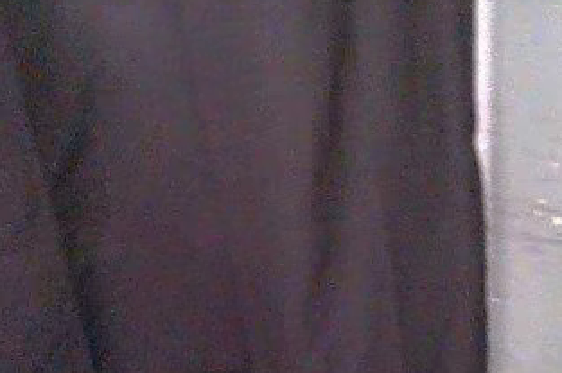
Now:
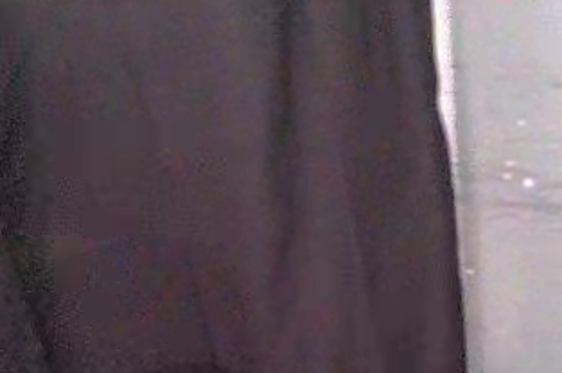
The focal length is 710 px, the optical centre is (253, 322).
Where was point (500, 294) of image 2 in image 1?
[523, 322]
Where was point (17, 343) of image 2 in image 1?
[67, 343]
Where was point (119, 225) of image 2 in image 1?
[169, 237]
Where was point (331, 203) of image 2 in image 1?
[368, 227]
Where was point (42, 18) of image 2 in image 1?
[113, 43]
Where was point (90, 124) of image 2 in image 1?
[149, 142]
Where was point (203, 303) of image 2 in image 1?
[241, 315]
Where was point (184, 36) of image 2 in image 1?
[242, 65]
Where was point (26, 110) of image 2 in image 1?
[91, 126]
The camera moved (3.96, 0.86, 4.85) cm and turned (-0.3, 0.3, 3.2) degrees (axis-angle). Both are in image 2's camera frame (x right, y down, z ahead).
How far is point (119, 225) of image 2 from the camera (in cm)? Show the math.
In image 1: (169, 237)
Lens distortion: small
Without the rotation = (169, 237) rotated by (0.3, -0.3, -3.2) degrees = (160, 238)
Disparity in x = 160 - 119 = 41 px
Pixels from centre = 160 - 253 = -93 px
Depth = (focal length × move right - pixels from centre × move ahead) / disparity = (710 × 3.96 - (-93) × 4.85) / 41 = (2811.6 - (-451.05)) / 41 = 3262.65 / 41 = 79.6 cm
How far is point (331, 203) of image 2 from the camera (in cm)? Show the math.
In image 1: (368, 227)
Lens distortion: small
Without the rotation = (368, 227) rotated by (0.3, -0.3, -3.2) degrees = (359, 217)
Disparity in x = 359 - 331 = 28 px
Pixels from centre = 359 - 253 = 106 px
Depth = (focal length × move right - pixels from centre × move ahead) / disparity = (710 × 3.96 - 106 × 4.85) / 28 = (2811.6 - 514.1) / 28 = 2297.5 / 28 = 82.1 cm
